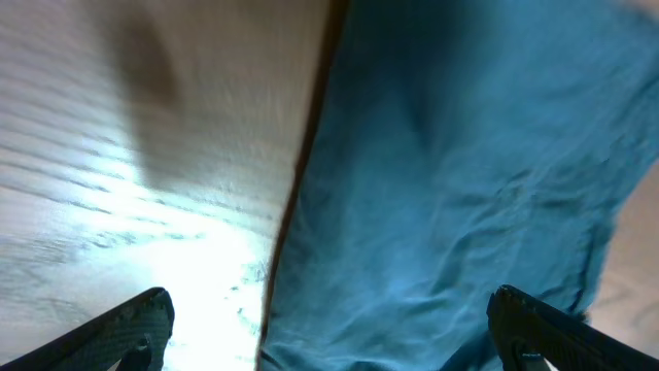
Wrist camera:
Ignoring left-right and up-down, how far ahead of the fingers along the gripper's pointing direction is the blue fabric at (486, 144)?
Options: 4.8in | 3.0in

4.8in

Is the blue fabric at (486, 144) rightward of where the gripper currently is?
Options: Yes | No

Yes

